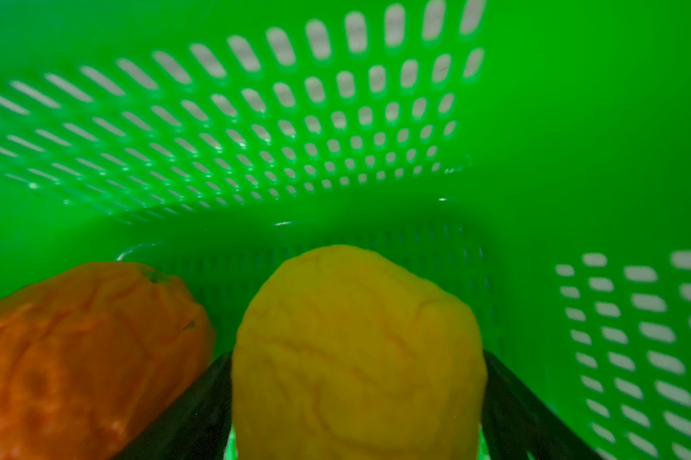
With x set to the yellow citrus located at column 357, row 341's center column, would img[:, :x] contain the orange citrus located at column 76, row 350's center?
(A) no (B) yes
B
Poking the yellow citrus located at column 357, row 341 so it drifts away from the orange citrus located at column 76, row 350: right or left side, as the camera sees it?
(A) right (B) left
B
